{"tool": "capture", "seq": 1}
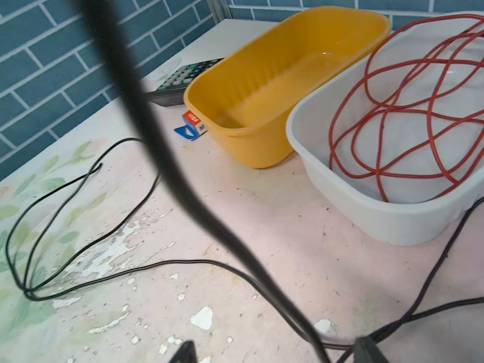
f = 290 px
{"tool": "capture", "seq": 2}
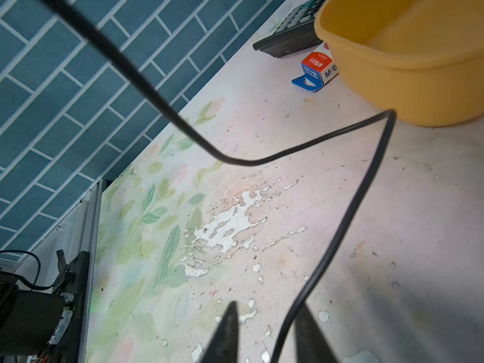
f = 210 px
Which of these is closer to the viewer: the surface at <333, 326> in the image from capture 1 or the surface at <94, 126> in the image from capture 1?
the surface at <333, 326> in the image from capture 1
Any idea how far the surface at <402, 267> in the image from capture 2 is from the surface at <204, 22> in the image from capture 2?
21 inches
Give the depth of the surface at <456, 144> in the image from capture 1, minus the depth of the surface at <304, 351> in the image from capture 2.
8 inches
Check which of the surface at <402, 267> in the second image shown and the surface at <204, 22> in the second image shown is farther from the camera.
the surface at <204, 22> in the second image shown
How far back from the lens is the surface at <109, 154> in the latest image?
21 inches
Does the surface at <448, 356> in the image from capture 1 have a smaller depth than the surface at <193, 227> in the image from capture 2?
yes
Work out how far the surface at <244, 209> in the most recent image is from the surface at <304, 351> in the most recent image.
6 inches
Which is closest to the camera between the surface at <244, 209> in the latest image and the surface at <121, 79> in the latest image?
the surface at <244, 209> in the latest image
